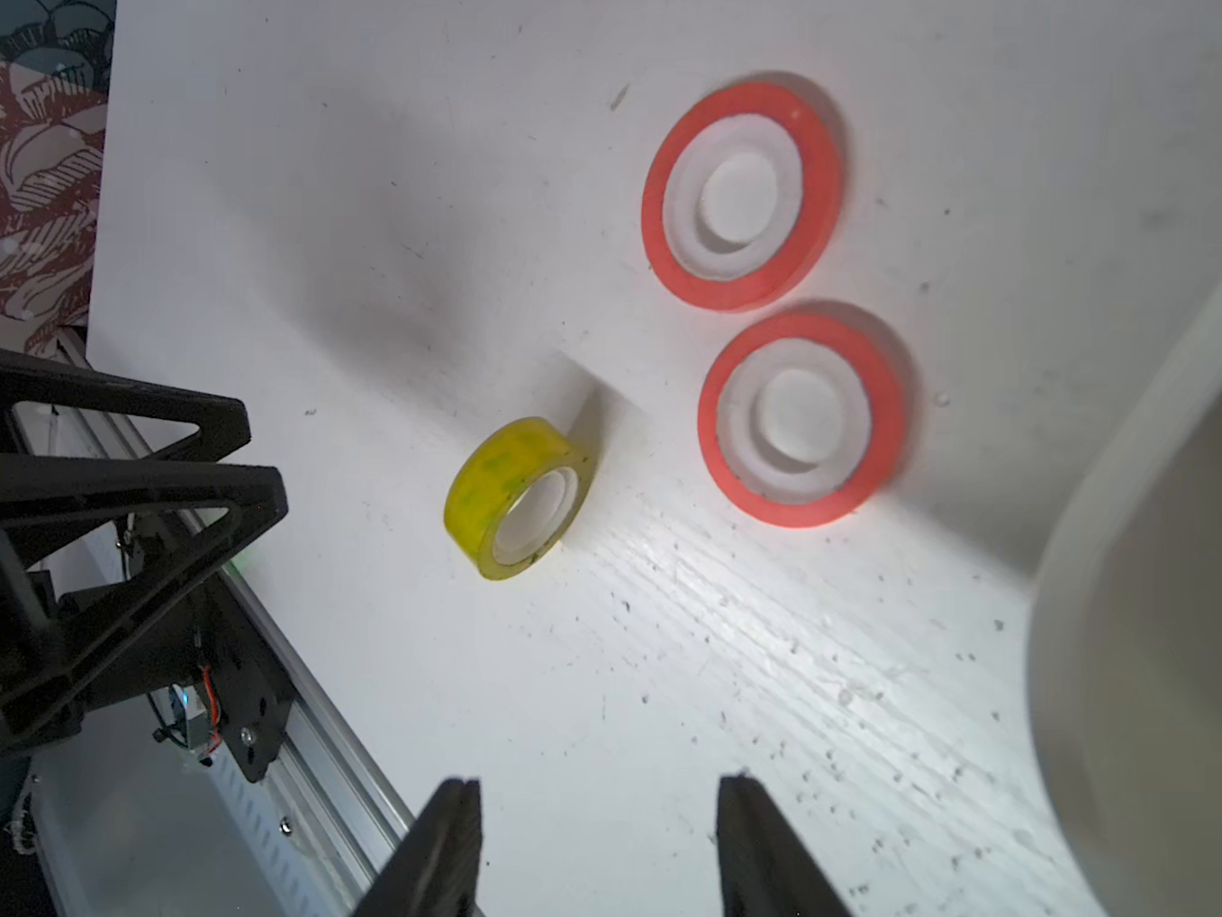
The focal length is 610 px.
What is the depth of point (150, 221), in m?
0.386
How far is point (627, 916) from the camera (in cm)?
20.3
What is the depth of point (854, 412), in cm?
15.0
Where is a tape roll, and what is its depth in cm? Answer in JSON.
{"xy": [520, 484], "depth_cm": 17.0}
